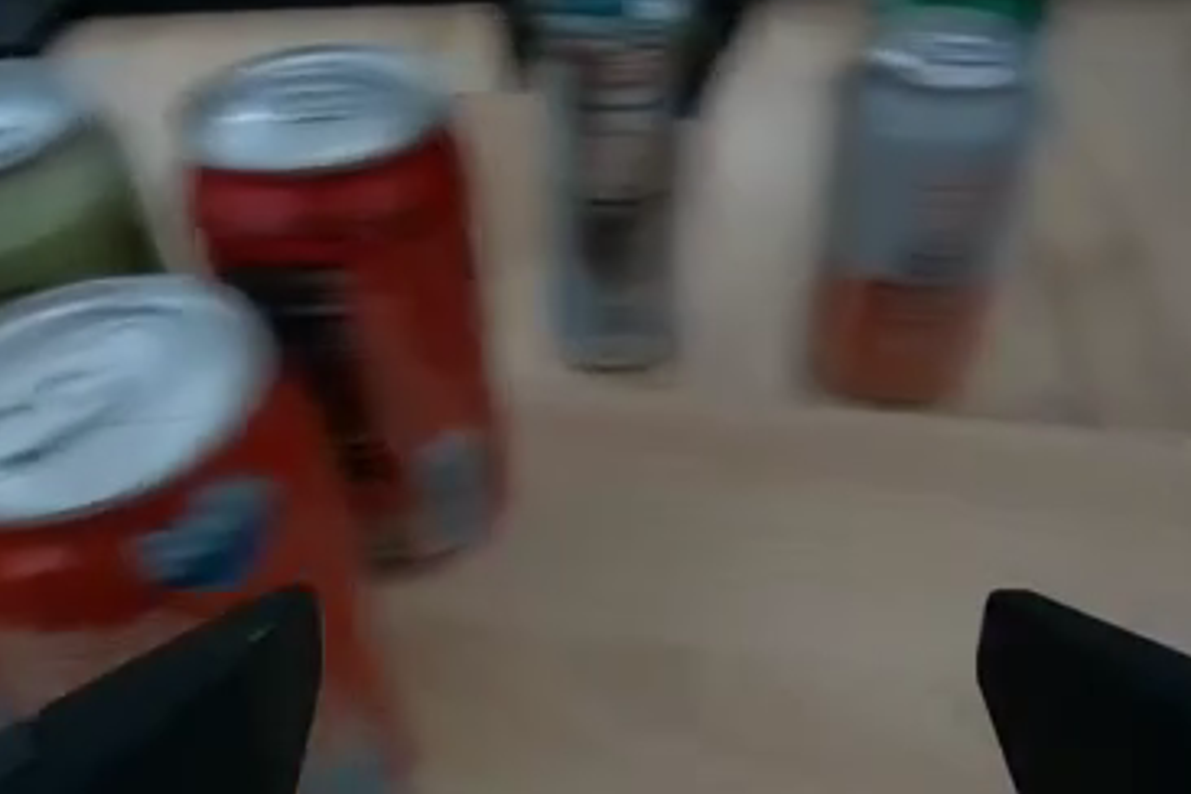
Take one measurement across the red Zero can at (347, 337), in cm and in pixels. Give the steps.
Real span: about 12.6 cm
Endpoints: (311, 51), (375, 558)
Apparent span = sqrt((375 - 311)^2 + (558 - 51)^2) = 511 px
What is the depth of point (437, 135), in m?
0.221
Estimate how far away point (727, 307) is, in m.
0.432
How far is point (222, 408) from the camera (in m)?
0.157
